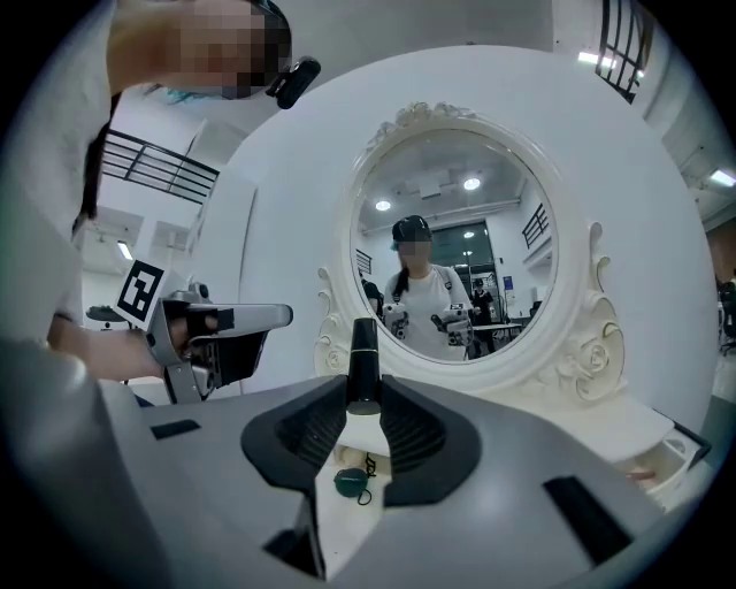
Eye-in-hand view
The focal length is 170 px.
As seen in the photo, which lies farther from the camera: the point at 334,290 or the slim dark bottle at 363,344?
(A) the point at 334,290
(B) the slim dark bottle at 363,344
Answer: A
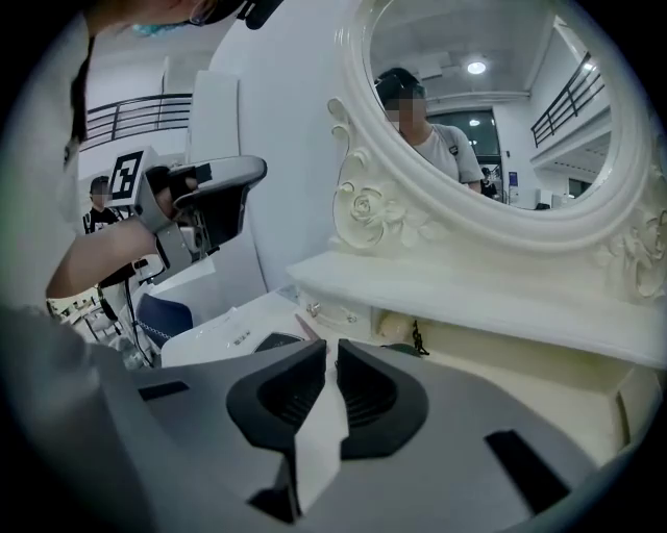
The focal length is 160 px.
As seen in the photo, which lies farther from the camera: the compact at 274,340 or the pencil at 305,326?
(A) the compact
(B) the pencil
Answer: B
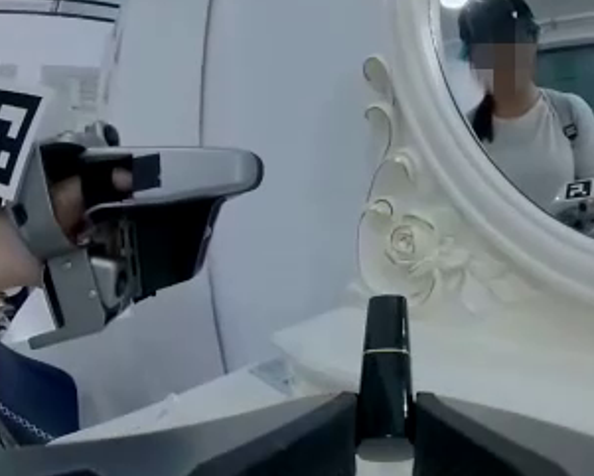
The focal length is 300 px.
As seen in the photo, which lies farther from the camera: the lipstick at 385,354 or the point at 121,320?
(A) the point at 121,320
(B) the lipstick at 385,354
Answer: A
